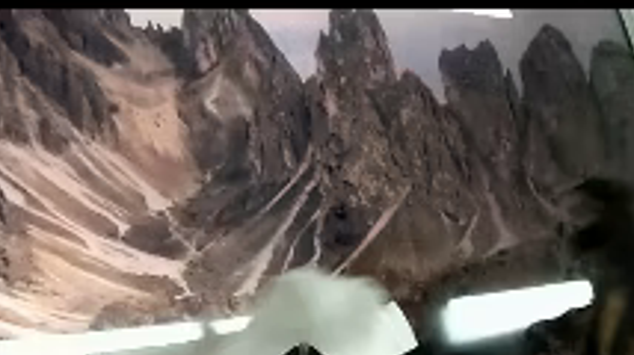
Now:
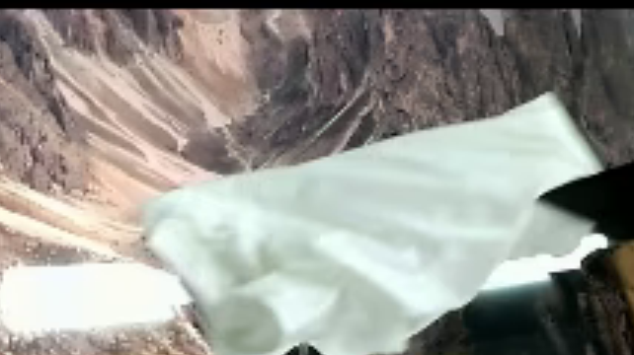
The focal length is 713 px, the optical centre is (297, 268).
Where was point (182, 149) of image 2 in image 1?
[123, 234]
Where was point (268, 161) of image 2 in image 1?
[213, 241]
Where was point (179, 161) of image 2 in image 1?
[121, 246]
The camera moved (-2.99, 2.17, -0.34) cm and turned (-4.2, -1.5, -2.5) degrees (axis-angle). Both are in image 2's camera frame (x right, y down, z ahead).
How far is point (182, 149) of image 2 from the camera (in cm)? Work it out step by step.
Same point in image 1: (123, 234)
Lens distortion: small
Corrected for the turn = (123, 234) rotated by (4.2, 1.5, 2.5) degrees = (144, 175)
Disparity in x = 144 - 182 = -38 px
Pixels from centre = 144 - 297 = -153 px
Depth = (focal length · move right - pixels from centre · move ahead) / disparity = (713 · (-2.99) - (-153) · (-0.34)) / (-38) = (-2131.87 - 52.02) / (-38) = -2183.89 / (-38) = 57.5 cm
